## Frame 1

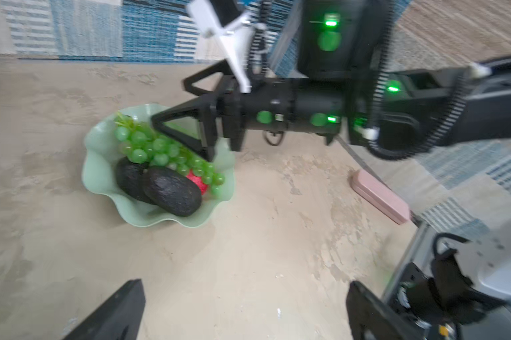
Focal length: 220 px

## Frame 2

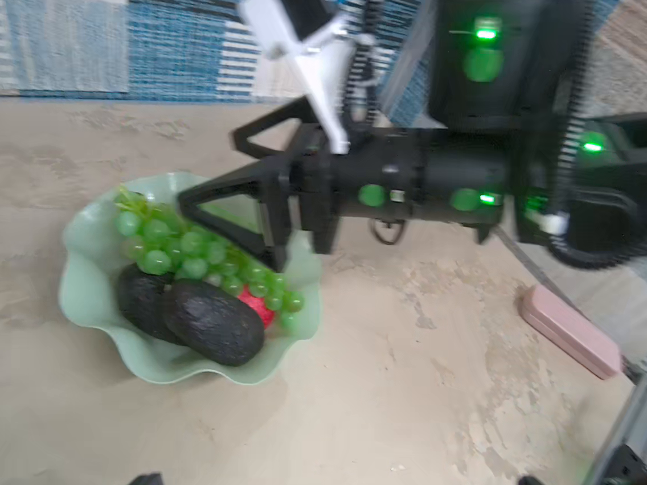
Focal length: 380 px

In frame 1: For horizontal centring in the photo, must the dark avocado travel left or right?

Right.

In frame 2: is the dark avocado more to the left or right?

Left.

